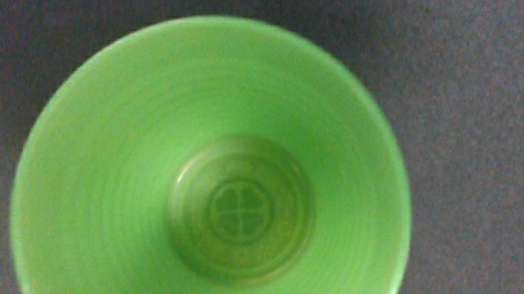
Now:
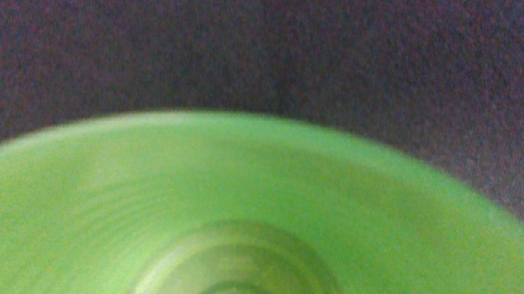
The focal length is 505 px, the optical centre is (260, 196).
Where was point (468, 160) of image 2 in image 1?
[394, 95]
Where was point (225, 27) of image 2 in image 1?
[231, 7]
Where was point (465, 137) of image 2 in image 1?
[392, 80]
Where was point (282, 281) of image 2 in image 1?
[270, 177]
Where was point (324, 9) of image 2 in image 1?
out of view
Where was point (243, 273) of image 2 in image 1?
[244, 172]
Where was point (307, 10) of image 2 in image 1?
out of view
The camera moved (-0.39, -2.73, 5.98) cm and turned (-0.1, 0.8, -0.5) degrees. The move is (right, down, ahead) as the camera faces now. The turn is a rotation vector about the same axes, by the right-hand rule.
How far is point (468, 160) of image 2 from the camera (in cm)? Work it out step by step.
In image 1: (394, 95)
Lens distortion: small
Corrected for the turn = (394, 95) rotated by (0.1, -0.8, 0.5) degrees = (387, 96)
Disparity in x = 387 - 468 = -81 px
Pixels from centre = 387 - 260 = 127 px
Depth = (focal length * move right - pixels from centre * move ahead) / disparity = (505 * (-0.39) - 127 * 5.98) / (-81) = (-196.95 - 759.46) / (-81) = -956.41 / (-81) = 11.8 cm
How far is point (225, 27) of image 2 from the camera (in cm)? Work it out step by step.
In image 1: (231, 7)
Lens distortion: small
Corrected for the turn = (231, 7) rotated by (0.1, -0.8, 0.5) degrees = (226, 6)
Disparity in y = 6 - 27 = -21 px
Pixels from centre = 6 - 196 = -190 px
Depth = (focal length * move down - pixels from centre * move ahead) / disparity = (505 * (-2.73) - (-190) * 5.98) / (-21) = (-1378.65 - (-1136.2)) / (-21) = -242.45 / (-21) = 11.5 cm
